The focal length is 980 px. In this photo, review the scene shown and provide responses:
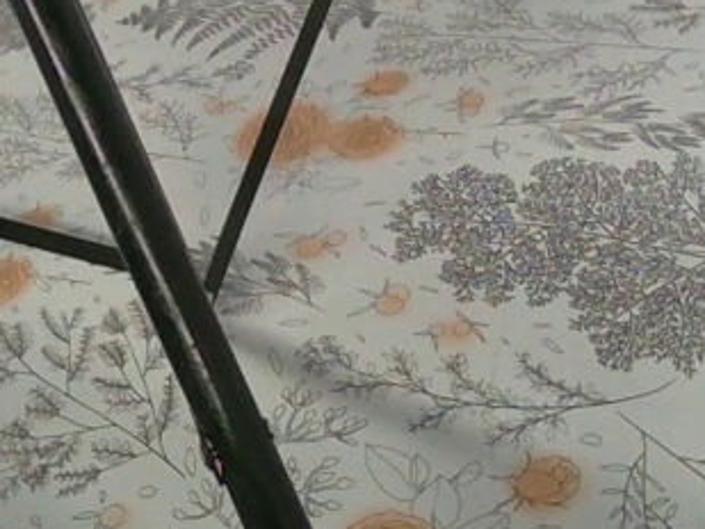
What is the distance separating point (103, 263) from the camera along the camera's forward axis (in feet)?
1.185

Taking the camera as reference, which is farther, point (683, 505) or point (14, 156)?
point (14, 156)

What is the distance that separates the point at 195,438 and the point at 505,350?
11.3cm

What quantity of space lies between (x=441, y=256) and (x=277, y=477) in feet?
0.627

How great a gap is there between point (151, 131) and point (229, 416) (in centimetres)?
29.7

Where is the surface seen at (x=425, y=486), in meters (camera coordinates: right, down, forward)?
(0.023, 0.070, 0.320)

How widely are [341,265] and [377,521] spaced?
0.111 m

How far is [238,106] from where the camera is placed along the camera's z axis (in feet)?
1.567

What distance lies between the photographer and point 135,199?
207 mm

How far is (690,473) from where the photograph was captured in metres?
0.306

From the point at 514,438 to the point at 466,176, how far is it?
12.7 cm

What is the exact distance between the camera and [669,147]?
1.316ft

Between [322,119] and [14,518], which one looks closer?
[14,518]

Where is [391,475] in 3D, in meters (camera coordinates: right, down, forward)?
(0.012, 0.068, 0.325)

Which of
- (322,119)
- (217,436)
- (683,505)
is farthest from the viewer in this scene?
(322,119)

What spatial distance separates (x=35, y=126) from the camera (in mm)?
500

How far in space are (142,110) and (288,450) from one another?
22.3 centimetres

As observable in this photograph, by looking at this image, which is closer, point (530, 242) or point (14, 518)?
point (14, 518)

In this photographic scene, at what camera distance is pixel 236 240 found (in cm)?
37.1

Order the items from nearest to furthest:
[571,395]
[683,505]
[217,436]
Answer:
[217,436] < [683,505] < [571,395]

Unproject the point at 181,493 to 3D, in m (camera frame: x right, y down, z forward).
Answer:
(-0.058, 0.077, 0.336)

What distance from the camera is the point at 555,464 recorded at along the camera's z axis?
31.6cm

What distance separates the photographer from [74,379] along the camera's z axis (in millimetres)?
377
